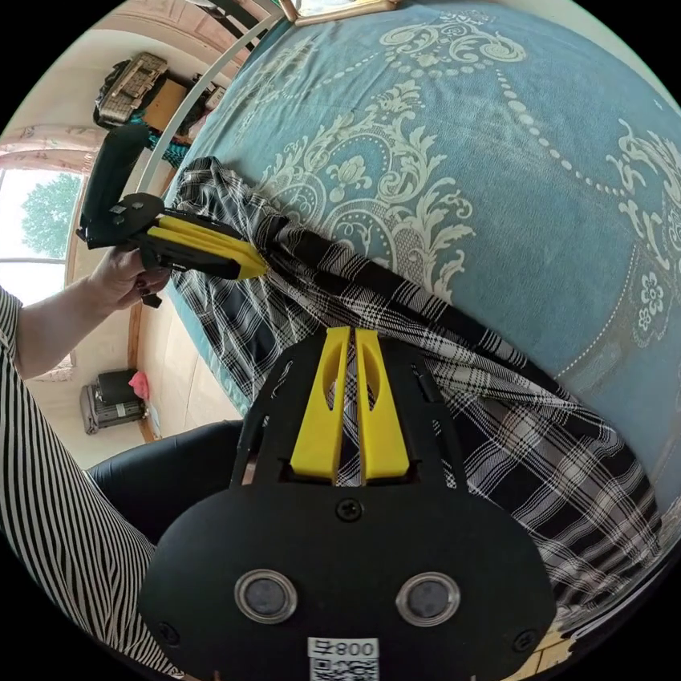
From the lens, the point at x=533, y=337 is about 15 centimeters away.
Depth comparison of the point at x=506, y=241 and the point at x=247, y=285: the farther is the point at x=247, y=285.
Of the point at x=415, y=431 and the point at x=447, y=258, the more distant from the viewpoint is the point at x=447, y=258.
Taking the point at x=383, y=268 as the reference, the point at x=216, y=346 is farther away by 10 centimeters.
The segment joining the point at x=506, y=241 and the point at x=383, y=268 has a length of 12 centimeters.
